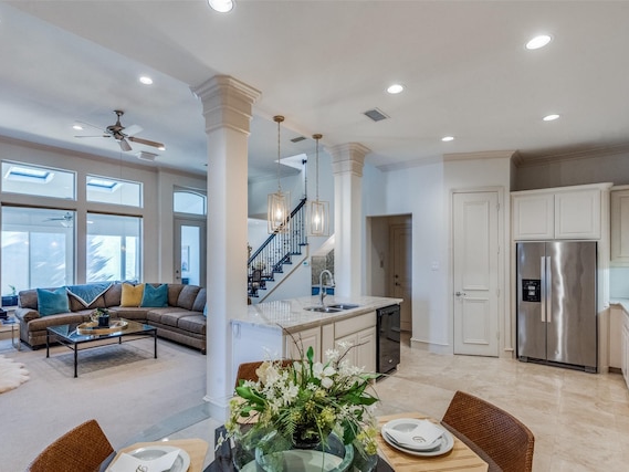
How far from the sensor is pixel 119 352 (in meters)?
5.03

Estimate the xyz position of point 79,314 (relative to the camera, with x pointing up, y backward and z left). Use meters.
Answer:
(-1.25, -5.55, 3.75)

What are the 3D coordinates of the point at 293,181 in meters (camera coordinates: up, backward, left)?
(1.27, -8.22, 0.49)

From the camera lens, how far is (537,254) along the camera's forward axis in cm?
470

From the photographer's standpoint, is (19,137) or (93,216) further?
(93,216)

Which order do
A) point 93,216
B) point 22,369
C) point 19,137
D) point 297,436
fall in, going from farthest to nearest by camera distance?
point 93,216
point 19,137
point 22,369
point 297,436

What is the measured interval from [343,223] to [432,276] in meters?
1.68

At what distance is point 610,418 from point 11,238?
8.53 m

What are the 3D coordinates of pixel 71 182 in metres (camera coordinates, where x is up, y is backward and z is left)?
(1.02, -6.72, 4.69)

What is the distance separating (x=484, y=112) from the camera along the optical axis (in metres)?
3.63

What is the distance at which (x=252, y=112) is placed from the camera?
3.55m

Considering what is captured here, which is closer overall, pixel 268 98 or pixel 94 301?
pixel 268 98

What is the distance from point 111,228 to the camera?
7325mm

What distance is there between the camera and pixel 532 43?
7.95ft

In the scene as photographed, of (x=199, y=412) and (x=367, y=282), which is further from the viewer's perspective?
(x=367, y=282)

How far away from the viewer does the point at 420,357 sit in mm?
4981

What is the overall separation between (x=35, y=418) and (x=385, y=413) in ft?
10.2

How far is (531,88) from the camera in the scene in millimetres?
3113

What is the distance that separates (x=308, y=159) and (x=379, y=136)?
110 inches

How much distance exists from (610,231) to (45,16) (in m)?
5.92

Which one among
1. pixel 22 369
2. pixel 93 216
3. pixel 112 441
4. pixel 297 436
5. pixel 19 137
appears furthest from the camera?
pixel 93 216

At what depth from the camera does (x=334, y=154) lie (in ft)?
16.1

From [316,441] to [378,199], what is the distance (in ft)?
17.1
